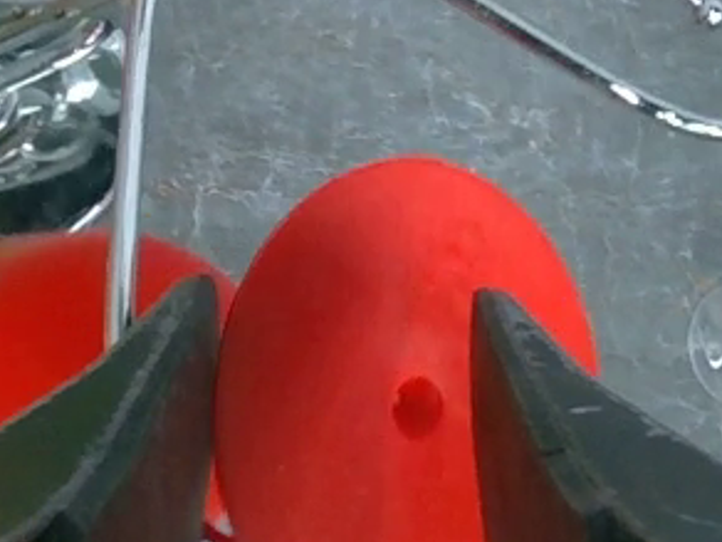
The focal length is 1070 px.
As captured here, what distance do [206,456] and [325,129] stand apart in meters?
0.40

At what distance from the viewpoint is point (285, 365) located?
5.59 inches

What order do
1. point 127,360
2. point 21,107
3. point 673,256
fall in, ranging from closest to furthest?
point 127,360
point 21,107
point 673,256

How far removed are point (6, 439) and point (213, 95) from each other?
1.363ft

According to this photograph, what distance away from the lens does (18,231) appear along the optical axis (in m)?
0.44

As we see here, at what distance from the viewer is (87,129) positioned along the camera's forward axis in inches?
17.91

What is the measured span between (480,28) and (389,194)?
430 millimetres

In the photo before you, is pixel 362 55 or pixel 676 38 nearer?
pixel 362 55

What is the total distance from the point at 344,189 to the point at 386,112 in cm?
38.9

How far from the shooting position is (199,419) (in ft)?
0.41

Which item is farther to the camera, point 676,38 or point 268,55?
point 676,38

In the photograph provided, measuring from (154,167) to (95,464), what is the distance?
0.41 metres

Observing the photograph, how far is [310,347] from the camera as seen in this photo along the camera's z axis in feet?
0.47

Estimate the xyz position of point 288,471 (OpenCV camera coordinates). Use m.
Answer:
(-0.009, 0.025, 0.140)

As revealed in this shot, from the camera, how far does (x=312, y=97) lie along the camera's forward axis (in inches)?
20.42

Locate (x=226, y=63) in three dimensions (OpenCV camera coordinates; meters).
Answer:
(-0.064, -0.099, 0.500)

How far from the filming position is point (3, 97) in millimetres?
436

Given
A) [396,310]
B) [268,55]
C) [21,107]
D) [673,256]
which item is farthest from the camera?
[673,256]

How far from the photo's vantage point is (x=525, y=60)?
573mm

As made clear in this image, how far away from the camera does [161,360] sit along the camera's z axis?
0.380 feet

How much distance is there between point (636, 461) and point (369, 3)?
0.47 meters

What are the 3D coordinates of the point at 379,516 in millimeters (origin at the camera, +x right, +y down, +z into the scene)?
(2, 31, 140)

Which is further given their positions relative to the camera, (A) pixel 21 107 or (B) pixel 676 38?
(B) pixel 676 38
